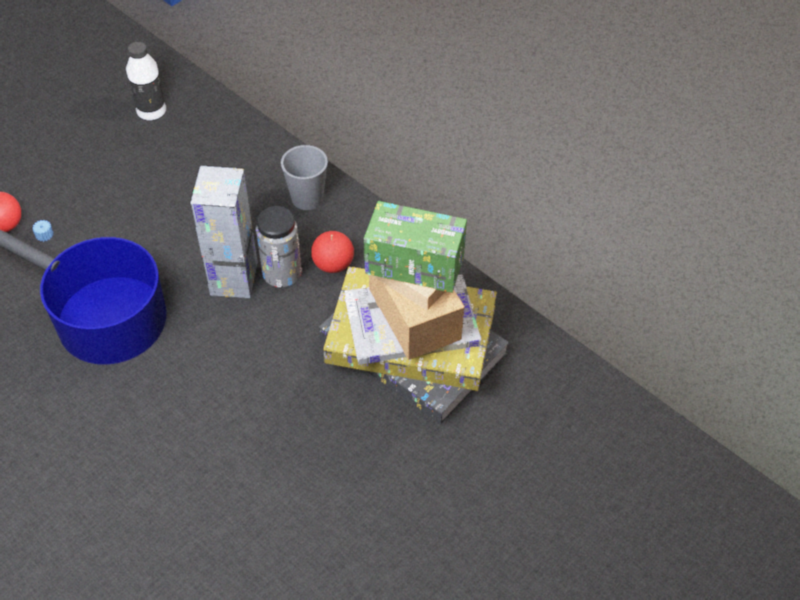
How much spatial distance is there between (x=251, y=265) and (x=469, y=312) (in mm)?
354

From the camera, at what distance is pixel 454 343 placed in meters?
1.609

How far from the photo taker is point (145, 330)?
1.664 meters

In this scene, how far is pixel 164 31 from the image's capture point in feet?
10.271

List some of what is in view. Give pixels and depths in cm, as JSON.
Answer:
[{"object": "jar", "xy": [278, 246], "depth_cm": 168.5}]

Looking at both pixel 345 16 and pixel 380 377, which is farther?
pixel 345 16

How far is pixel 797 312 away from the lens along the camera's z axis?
256.1 cm

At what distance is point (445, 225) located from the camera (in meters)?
1.493

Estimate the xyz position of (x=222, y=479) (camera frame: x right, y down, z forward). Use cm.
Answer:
(-24.6, 24.9, 156.8)

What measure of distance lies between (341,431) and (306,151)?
0.490 m

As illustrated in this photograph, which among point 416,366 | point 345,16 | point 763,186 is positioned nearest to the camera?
point 416,366

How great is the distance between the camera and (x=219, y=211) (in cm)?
159.7

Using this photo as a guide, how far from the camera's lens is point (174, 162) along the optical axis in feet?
6.334

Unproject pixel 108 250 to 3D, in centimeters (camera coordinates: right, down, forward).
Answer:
(-44.5, -7.5, 172.5)

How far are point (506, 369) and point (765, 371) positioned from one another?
101.2 cm

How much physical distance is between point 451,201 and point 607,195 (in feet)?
1.259

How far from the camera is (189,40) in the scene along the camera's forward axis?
310.9 cm

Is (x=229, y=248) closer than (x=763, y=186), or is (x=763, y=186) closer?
(x=229, y=248)
